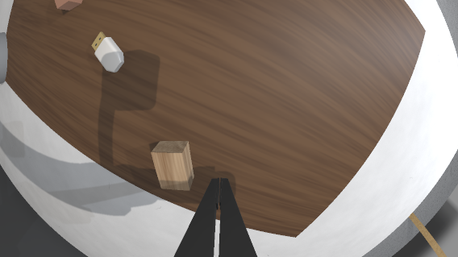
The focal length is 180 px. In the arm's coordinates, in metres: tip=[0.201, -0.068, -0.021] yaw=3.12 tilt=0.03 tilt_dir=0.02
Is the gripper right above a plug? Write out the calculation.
Plug: at (108, 52)
Going straight down, the gripper lands at: (221, 166)
Gap right in the picture ≈ -0.081 m
Gap up in the picture ≈ 0.097 m
Picture right, in the arm's axes = (cos(yaw), sin(yaw)) = (cos(3.12), sin(3.12)) = (-1.000, 0.022)
Picture up, in the arm's axes = (-sin(yaw), cos(yaw)) = (-0.022, -1.000)
Move = gap right × picture right + gap up × picture up = -0.081 × (-1.000, 0.022) + 0.097 × (-0.022, -1.000) = (0.079, -0.099) m
New position = tip + move = (0.201, -0.068) + (0.079, -0.099) = (0.280, -0.167) m
Length of the move = √(0.079² + (-0.099)²) = 0.127 m
Lined up (within 0.02 m)? 0.127 ≥ 0.02, so no
